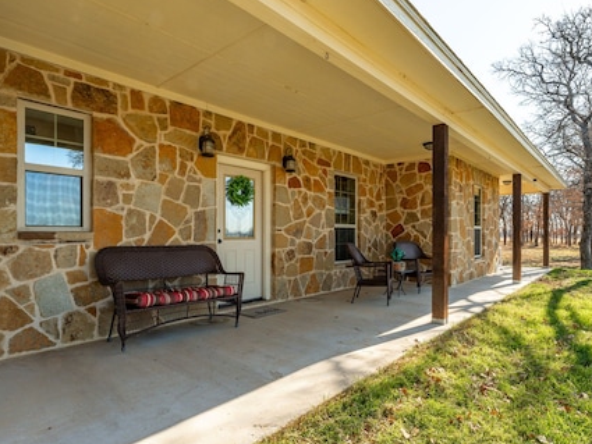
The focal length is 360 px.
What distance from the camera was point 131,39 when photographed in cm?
288

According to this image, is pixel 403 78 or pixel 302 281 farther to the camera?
pixel 302 281

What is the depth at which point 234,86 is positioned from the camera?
147 inches

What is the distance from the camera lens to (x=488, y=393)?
91.3 inches

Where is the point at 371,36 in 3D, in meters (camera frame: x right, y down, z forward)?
(0.56, -1.35, 2.66)

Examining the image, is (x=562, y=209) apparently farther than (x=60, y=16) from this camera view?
Yes

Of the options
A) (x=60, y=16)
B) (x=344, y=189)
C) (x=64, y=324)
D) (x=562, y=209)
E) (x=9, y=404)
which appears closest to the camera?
(x=9, y=404)

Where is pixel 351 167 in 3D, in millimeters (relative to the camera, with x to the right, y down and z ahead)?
(1025, -978, 6501)

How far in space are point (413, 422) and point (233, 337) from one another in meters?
1.94

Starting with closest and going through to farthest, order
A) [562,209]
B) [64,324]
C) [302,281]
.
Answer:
[64,324]
[302,281]
[562,209]

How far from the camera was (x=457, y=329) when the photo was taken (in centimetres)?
367

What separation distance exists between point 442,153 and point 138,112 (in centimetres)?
328

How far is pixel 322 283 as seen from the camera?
230 inches

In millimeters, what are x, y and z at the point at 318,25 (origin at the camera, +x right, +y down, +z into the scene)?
(155, -1306, 2432)

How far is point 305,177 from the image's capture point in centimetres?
559

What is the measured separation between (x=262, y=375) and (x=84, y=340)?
73.3 inches

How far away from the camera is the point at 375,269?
21.9ft

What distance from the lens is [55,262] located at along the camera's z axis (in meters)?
3.19

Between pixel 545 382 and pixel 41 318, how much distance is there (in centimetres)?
402

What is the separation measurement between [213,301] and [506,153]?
5.41 m

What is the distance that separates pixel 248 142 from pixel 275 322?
7.64ft

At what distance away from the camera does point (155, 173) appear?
12.6 feet
